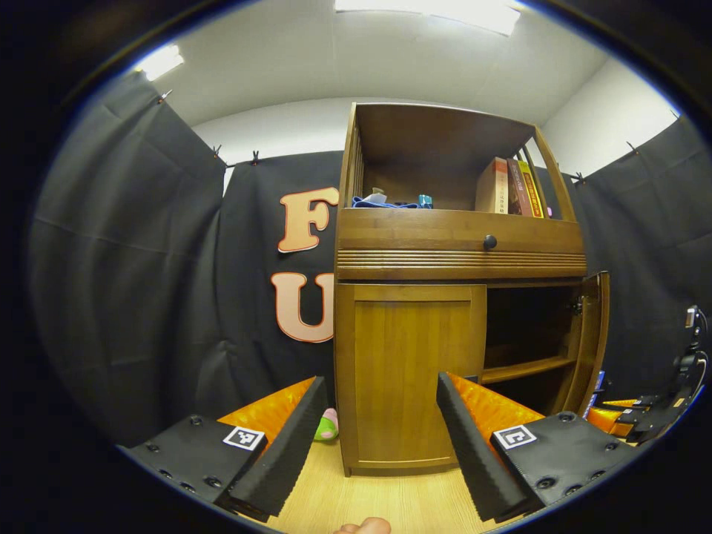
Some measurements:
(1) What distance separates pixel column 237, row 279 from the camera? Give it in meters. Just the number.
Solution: 0.939
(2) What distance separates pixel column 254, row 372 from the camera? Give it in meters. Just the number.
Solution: 0.875
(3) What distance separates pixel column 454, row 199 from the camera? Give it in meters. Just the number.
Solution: 0.814
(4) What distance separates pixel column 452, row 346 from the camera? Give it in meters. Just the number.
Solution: 0.380
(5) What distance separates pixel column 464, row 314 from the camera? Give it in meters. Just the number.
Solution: 0.386
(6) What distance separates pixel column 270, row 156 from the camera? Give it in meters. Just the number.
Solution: 1.159
